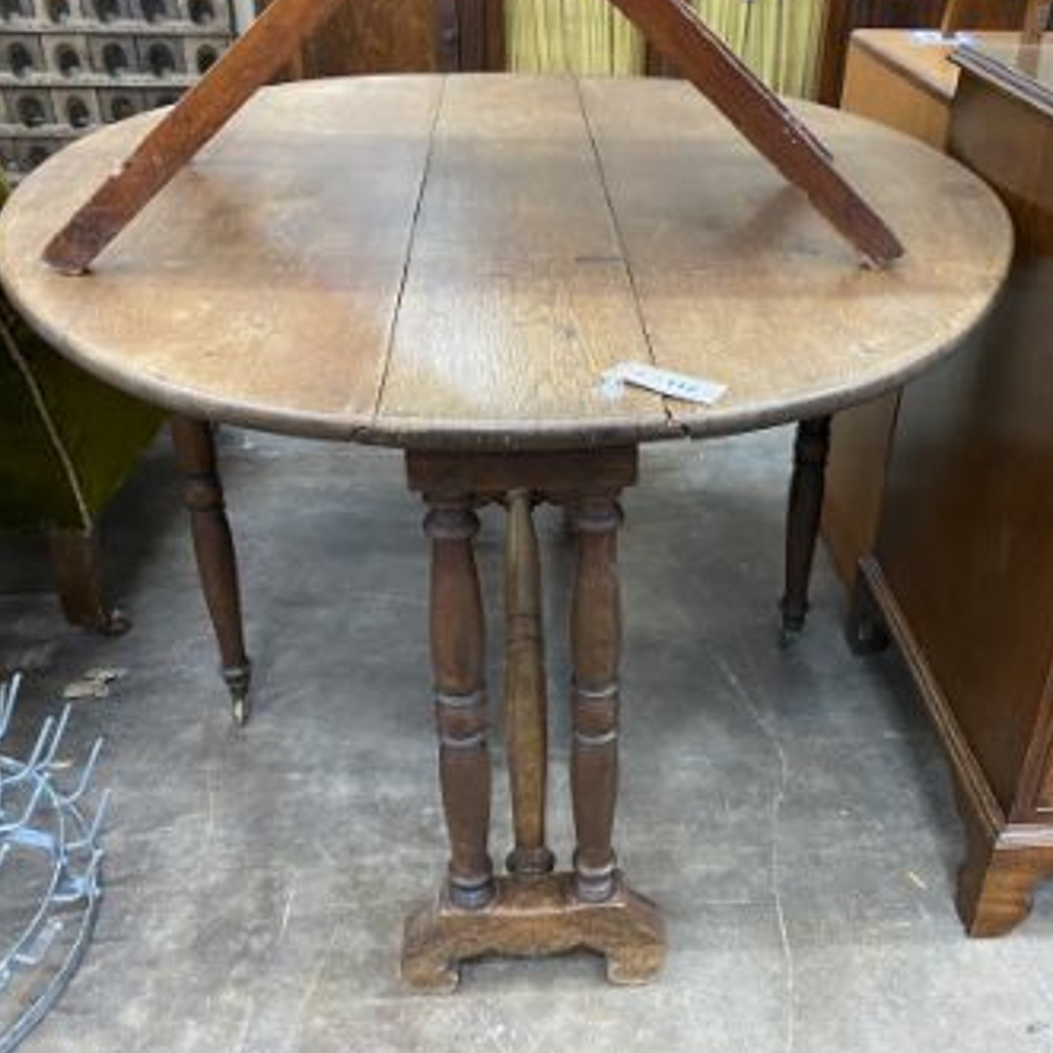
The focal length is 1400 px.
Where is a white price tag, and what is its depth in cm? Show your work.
Position in the image: (660, 383)
Edge pixels: (602, 376), (723, 392)
Size in the image = sqrt((723 - 602)^2 + (392 - 376)^2) = 122 px
True size: about 10.5 cm
Depth = focal length * true size / size in the image = 1400 * 10.5 / 122 = 120.5 cm
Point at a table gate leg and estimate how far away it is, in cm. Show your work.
Position in the image: (466, 771)
Edge pixels: (523, 459), (536, 955)
Size in the image = sqrt((536 - 523)^2 + (955 - 459)^2) = 496 px
True size: about 56.2 cm
Depth = focal length * true size / size in the image = 1400 * 56.2 / 496 = 158.6 cm
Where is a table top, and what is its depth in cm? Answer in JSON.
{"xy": [504, 268], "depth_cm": 143.4}
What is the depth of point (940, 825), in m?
1.956
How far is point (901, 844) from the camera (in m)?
1.924
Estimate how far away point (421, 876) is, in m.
1.862
